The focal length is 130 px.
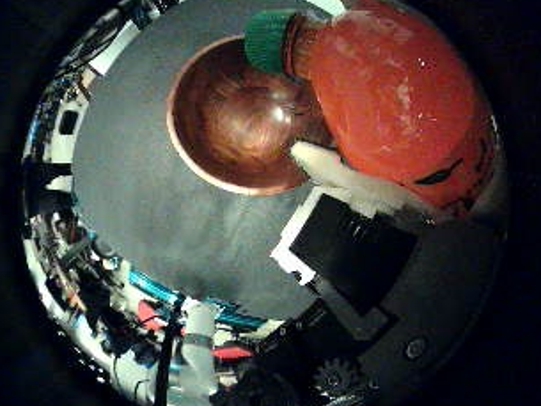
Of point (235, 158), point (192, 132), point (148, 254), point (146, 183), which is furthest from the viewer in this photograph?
point (148, 254)

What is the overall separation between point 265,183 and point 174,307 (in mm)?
679

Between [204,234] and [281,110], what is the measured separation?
24.2 cm

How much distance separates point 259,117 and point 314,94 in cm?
7.4

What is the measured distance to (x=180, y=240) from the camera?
237mm

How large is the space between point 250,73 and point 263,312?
1.624 feet

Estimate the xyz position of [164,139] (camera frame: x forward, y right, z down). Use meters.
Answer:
(0.191, -0.189, -0.112)

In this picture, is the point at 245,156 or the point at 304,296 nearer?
the point at 245,156

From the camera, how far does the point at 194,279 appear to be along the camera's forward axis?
262 millimetres

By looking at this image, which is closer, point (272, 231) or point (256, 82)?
point (256, 82)

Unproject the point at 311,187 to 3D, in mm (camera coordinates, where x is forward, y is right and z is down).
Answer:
(253, 76, -29)

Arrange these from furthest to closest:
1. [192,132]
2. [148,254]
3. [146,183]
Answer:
[148,254], [146,183], [192,132]

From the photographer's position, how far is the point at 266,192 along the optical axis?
0.388 feet

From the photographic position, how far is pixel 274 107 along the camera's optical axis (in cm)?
15.5

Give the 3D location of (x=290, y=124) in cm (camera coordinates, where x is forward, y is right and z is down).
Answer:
(15.8, 2.5, -9.8)

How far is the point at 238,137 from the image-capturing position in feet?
0.518

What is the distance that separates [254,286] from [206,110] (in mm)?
338

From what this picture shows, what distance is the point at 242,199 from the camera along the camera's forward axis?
0.784 ft

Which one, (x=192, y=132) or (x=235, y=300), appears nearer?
(x=192, y=132)

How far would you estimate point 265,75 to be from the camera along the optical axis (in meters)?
0.127

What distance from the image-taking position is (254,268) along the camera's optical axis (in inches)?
10.88

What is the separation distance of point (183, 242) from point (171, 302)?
432mm

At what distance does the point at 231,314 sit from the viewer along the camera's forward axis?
46.4 centimetres
